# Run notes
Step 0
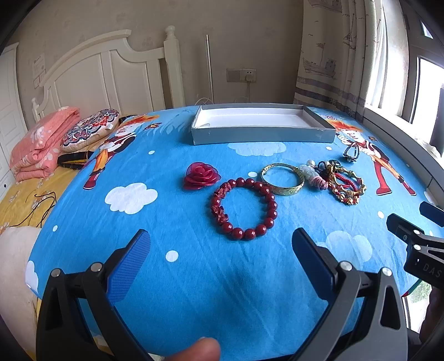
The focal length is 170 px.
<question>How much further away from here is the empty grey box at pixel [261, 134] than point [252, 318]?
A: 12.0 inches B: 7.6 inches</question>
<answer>B</answer>
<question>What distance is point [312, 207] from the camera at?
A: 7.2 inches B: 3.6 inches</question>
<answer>A</answer>
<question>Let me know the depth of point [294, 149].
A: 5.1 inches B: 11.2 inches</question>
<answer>B</answer>
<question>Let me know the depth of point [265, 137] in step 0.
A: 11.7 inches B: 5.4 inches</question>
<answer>A</answer>
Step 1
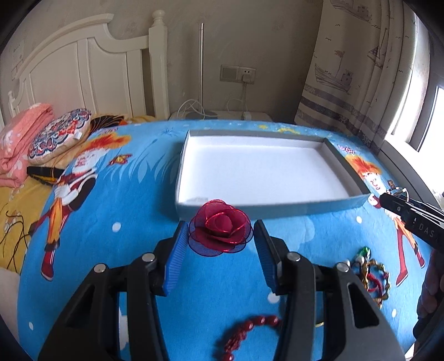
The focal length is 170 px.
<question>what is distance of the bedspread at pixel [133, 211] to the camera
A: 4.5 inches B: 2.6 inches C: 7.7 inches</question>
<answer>C</answer>
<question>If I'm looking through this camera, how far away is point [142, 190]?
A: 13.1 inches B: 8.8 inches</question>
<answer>B</answer>
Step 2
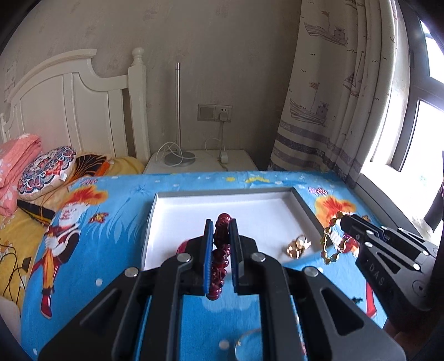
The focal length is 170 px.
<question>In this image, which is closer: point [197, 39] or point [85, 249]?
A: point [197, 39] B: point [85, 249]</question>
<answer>B</answer>
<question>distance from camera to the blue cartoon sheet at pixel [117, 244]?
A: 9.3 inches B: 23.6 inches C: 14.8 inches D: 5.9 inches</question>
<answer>A</answer>
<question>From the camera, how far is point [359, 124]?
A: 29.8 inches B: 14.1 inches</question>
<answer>B</answer>
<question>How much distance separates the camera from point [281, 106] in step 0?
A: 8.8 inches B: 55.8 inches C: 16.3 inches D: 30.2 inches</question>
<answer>C</answer>
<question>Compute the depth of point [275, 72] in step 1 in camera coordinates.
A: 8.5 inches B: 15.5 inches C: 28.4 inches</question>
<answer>C</answer>
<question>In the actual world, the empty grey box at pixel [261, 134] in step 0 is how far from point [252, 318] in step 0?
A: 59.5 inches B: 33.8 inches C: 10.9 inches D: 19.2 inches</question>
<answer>C</answer>
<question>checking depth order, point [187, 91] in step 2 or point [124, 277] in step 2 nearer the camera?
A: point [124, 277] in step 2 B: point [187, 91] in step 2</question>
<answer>A</answer>
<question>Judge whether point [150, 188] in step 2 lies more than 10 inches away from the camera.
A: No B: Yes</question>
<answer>B</answer>
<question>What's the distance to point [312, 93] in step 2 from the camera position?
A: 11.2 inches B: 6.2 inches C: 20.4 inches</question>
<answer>C</answer>
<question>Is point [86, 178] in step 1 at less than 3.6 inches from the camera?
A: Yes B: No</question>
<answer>B</answer>
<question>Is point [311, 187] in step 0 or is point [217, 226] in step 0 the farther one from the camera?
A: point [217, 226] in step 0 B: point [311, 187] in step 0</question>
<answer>B</answer>
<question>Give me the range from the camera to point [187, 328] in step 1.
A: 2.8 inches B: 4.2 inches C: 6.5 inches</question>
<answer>B</answer>
